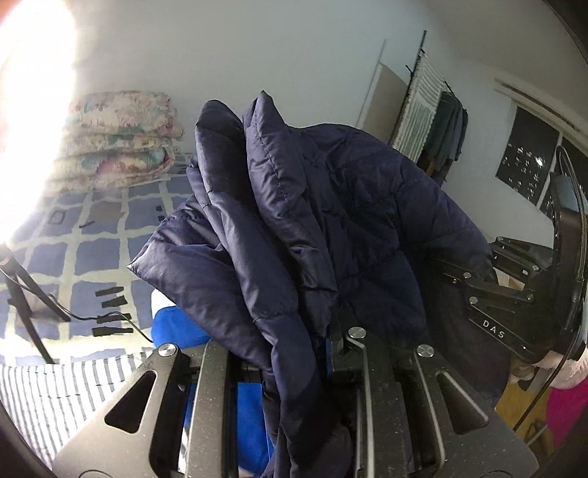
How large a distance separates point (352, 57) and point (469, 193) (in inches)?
82.78

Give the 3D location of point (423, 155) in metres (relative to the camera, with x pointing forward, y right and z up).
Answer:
(1.883, 1.261, 0.783)

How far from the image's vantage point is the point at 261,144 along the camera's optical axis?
11.3 cm

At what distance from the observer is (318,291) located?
10.3 cm

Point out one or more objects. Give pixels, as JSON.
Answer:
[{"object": "puffy dark blue jacket", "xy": [331, 221]}]

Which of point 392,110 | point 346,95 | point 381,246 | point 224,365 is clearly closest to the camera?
point 224,365

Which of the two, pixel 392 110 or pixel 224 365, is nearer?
pixel 224 365

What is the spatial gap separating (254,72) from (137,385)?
1492 millimetres

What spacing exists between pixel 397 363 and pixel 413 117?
6.356 ft

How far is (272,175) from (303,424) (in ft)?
0.384

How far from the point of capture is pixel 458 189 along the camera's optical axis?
2.303 metres

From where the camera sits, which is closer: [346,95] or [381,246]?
[381,246]

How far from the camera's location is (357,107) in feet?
5.478

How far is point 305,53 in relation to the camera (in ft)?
3.889

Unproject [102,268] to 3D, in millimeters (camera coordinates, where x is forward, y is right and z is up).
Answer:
(354, -412, -71)

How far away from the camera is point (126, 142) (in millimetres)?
555

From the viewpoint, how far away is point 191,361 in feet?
0.231

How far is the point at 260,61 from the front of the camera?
1078 millimetres
